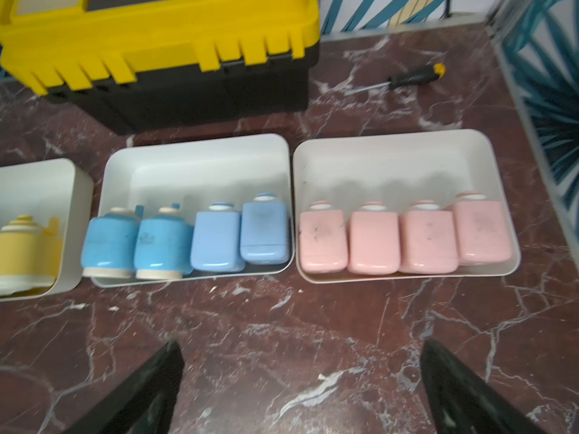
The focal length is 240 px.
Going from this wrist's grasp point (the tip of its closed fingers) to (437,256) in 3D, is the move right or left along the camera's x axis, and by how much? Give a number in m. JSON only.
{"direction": "right", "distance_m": 0.154}

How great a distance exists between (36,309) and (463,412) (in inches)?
20.38

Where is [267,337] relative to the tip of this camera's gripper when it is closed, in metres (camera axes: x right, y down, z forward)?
(-0.033, 0.100, 0.233)

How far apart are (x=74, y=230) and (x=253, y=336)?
0.964 feet

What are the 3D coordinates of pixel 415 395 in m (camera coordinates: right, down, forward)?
(0.156, 0.203, 0.294)

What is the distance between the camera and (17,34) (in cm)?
26.1

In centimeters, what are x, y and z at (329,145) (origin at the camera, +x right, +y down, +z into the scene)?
(5.9, -9.8, 35.3)

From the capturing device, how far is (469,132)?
33.0 cm

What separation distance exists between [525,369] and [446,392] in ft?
1.116

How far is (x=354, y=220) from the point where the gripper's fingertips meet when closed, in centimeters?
19.8

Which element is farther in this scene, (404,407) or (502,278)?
(502,278)

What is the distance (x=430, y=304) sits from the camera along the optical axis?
0.318m

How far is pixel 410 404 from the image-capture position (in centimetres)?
29.3

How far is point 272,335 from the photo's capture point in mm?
329

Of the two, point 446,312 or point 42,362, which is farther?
point 42,362

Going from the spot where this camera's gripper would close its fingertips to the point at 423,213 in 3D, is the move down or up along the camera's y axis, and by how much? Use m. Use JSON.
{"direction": "up", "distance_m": 0.054}

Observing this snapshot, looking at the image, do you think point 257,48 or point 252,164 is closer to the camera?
point 257,48

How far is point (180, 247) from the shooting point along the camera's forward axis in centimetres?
29.4

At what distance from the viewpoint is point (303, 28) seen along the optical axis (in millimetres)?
258

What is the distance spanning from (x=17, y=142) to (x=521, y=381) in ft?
2.754

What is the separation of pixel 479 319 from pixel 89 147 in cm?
65.0

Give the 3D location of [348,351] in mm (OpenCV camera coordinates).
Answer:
(77, 162, 314)

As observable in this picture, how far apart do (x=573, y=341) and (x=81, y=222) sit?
2.251 feet

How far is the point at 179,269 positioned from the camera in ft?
0.972

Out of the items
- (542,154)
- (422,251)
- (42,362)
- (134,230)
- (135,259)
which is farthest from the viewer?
(542,154)

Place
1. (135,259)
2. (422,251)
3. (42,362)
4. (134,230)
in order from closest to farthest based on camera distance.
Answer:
(422,251), (135,259), (134,230), (42,362)

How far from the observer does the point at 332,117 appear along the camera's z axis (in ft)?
1.322
